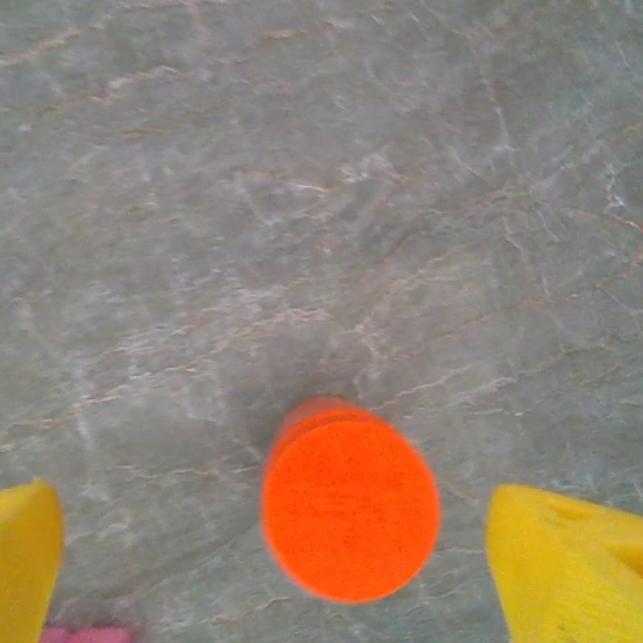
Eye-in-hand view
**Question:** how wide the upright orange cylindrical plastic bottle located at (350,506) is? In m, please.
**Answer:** approx. 0.052 m

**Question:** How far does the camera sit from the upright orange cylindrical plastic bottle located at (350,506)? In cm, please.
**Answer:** approx. 15.1 cm

